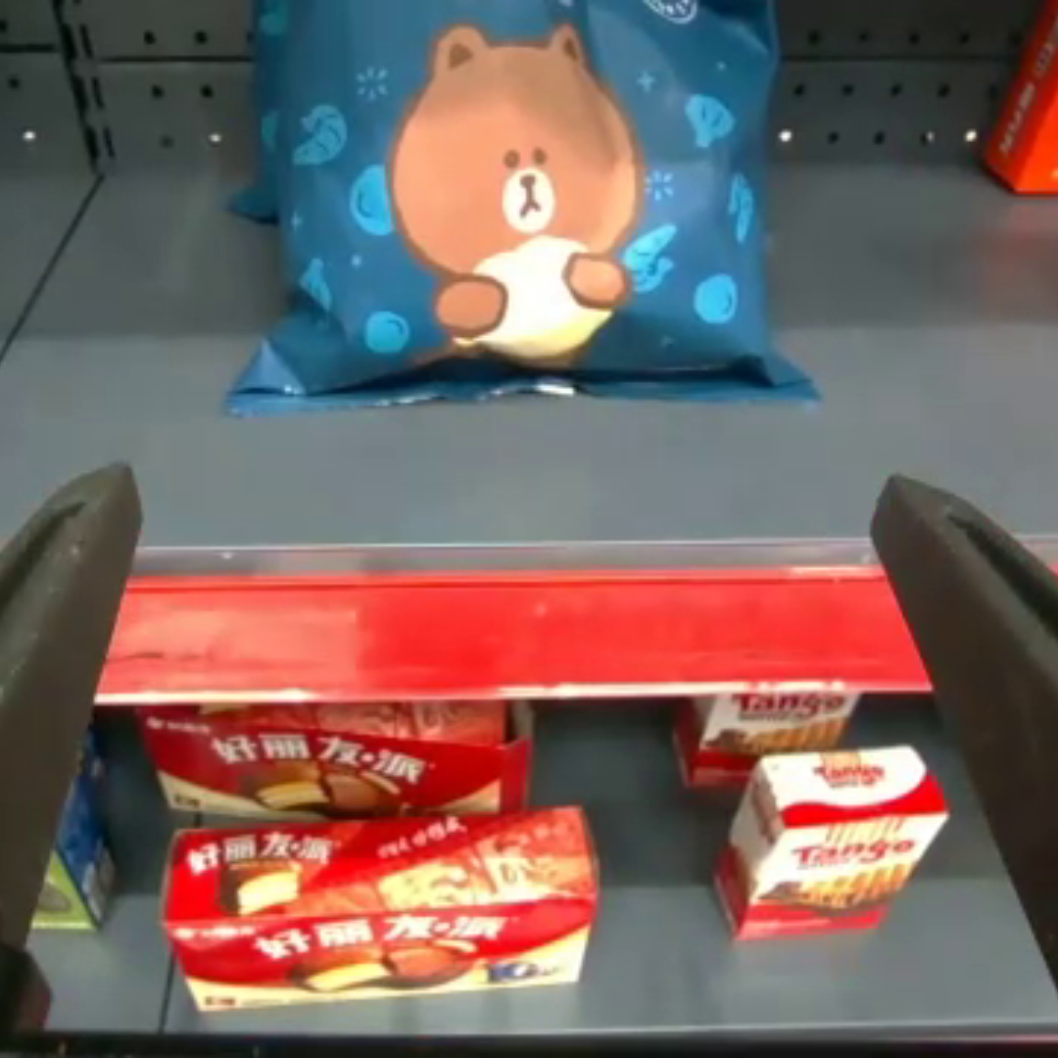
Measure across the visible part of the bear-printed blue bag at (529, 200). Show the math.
True size: about 18.4 cm
Endpoints: (281, 207), (759, 194)
Size in the image = sqrt((759 - 281)^2 + (207 - 194)^2) = 478 px
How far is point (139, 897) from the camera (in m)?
0.587
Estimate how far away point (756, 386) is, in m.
0.352
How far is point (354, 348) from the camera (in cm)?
34.1
